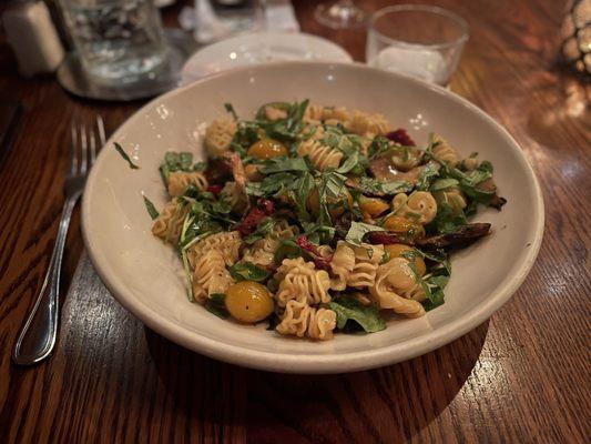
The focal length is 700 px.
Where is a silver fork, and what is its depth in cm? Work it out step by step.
Position in the image: (50, 289)
Edge pixels: (30, 364), (99, 115)
Size in the image = √((99 − 30)² + (364 − 115)²) = 258 px
Physical size ≈ 15.4 cm
Distance from the camera = focal length × physical size ÷ size in the image = 700 × 15.4 ÷ 258 = 41.8 cm
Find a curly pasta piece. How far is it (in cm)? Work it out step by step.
Position in the image: (307, 321)
Edge pixels: (283, 318), (335, 325)
Size in the image = √((335 − 283)² + (325 − 318)²) = 52 px
Physical size ≈ 2.8 cm
Distance from the camera = focal length × physical size ÷ size in the image = 700 × 2.8 ÷ 52 = 37.7 cm
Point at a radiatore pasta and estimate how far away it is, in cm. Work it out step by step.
Position in the image: (321, 220)
Edge pixels: (154, 220), (500, 207)
Size in the image = √((500 − 154)² + (220 − 207)²) = 346 px
Physical size ≈ 21.2 cm
Distance from the camera = focal length × physical size ÷ size in the image = 700 × 21.2 ÷ 346 = 42.9 cm
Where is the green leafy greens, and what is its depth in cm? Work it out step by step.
Position in the image: (356, 314)
Edge pixels: (328, 303), (385, 326)
Size in the image = √((385 − 328)² + (326 − 303)²) = 61 px
Physical size ≈ 3.3 cm
Distance from the camera = focal length × physical size ÷ size in the image = 700 × 3.3 ÷ 61 = 37.9 cm
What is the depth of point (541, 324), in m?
0.414
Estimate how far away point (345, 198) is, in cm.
42.2
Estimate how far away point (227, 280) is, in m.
0.399
